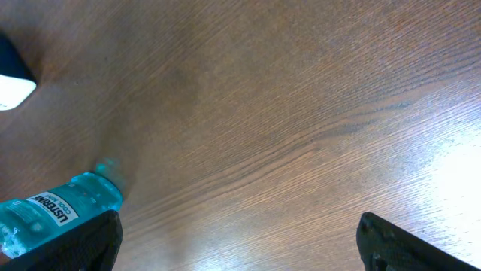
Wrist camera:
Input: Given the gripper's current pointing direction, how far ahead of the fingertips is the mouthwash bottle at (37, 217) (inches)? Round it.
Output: 5 inches.
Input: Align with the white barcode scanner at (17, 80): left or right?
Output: Left.
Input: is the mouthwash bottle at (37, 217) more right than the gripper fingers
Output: Nope.
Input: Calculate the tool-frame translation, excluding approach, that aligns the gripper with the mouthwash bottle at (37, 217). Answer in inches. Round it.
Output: 9 inches to the left; 5 inches down.
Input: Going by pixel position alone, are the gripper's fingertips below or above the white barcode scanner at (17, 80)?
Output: Below.
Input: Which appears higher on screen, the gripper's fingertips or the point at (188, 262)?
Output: The gripper's fingertips.
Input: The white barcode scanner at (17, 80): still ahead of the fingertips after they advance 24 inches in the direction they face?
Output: Nope.
